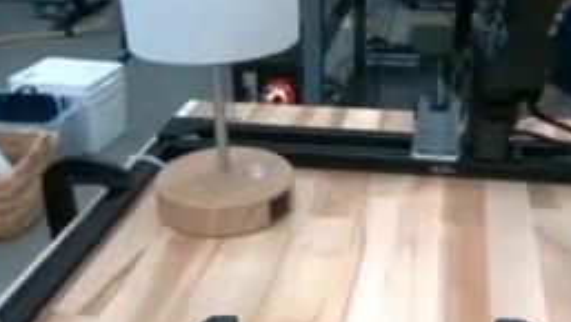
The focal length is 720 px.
The z-distance from the camera to pixel [394, 125] is 35.5 inches.
The z-distance from the camera to pixel [414, 74] is 127.7 inches.
The z-distance from the camera to pixel [541, 127] is 33.3 inches.
The z-distance from the camera to pixel [565, 289] is 23.1 inches.
The z-distance from the camera to pixel [127, 234] is 27.3 inches.
The z-distance from the camera to pixel [27, 172] is 92.7 inches.
